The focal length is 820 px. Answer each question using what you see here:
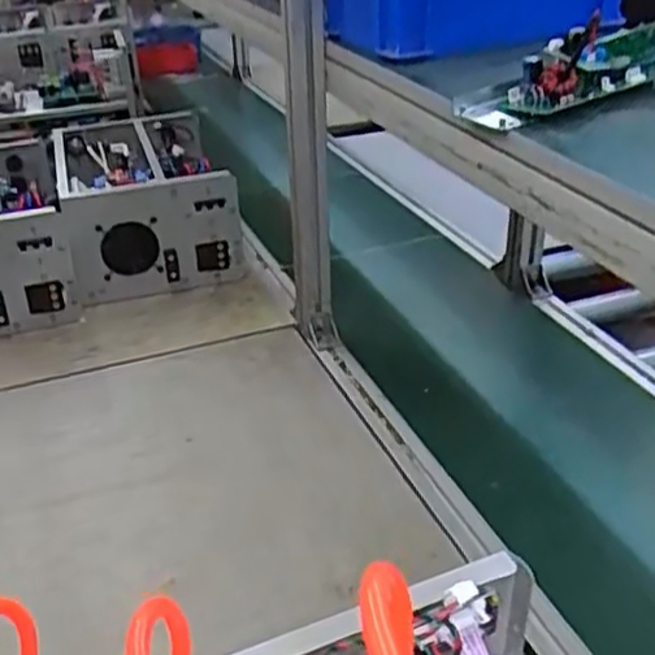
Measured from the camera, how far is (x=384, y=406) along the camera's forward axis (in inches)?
40.26

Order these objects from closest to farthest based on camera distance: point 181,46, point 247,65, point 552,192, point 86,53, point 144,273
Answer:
point 552,192 < point 144,273 < point 86,53 < point 247,65 < point 181,46

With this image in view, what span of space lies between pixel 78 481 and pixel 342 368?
374 millimetres

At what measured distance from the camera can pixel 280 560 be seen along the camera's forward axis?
2.824 ft

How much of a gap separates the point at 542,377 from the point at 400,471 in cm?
23.5

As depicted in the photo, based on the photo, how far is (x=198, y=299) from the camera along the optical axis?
4.201 feet

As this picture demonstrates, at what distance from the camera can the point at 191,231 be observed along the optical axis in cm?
125.7

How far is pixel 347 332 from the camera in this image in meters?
1.14

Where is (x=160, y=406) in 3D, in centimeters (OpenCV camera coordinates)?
(-21.2, 10.0, 102.6)

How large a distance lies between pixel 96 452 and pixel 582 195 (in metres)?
0.62

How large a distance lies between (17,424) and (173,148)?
0.65 meters

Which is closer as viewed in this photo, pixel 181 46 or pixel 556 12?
pixel 556 12

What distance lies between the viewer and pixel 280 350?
1148 mm

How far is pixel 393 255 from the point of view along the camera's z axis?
1.39 meters

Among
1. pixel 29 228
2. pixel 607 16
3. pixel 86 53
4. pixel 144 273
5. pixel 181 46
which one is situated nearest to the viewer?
pixel 607 16

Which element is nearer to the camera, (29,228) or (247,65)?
(29,228)

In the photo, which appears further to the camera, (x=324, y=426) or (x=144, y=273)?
(x=144, y=273)

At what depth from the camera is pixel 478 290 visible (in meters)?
1.31

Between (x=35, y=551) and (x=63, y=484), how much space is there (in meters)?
0.09

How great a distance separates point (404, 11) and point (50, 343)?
26.69 inches

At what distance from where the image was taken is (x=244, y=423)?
1012 mm

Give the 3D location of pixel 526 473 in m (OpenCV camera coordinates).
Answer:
(0.214, 0.158, 0.891)

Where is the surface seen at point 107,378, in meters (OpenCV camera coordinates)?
(-0.297, 0.069, 1.089)
